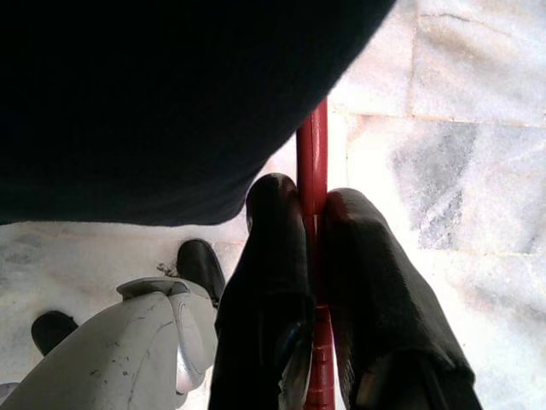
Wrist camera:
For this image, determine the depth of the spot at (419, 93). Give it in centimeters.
around 67.0 cm
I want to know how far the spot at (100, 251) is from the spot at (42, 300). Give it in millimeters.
around 130 mm
